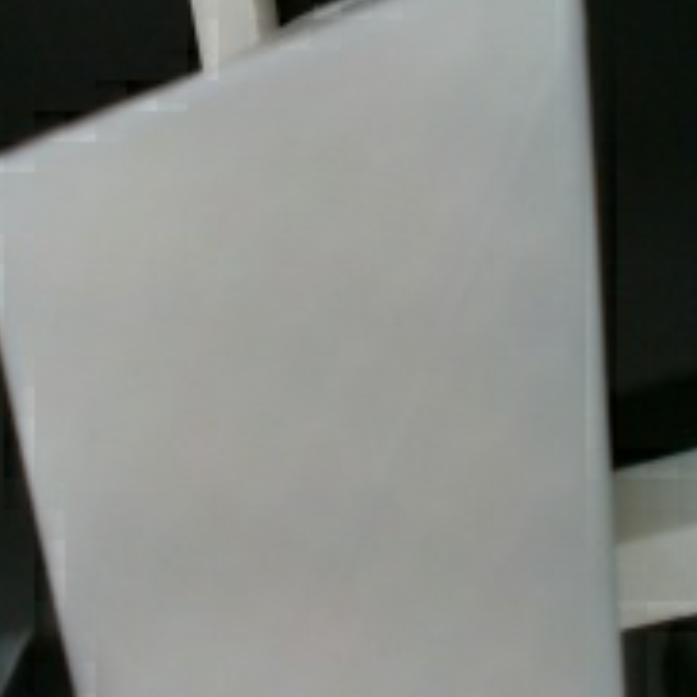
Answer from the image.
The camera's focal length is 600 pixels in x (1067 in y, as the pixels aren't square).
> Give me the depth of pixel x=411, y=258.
2.2 in
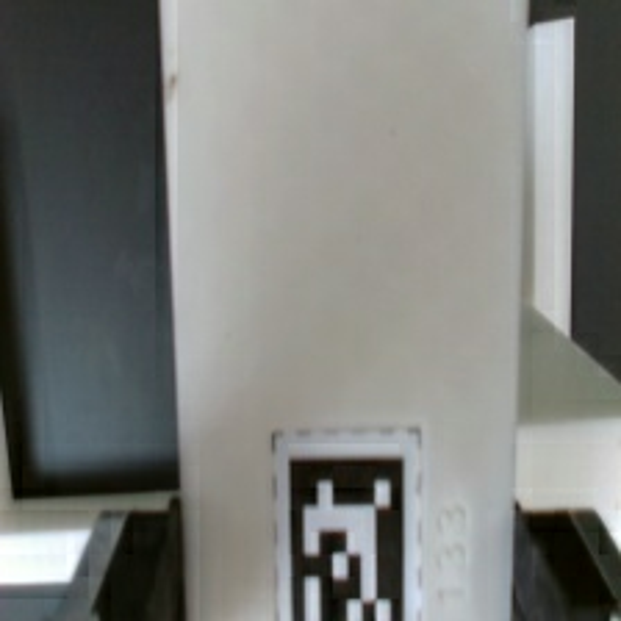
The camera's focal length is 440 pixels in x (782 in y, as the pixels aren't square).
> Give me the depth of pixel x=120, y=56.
11.0 in
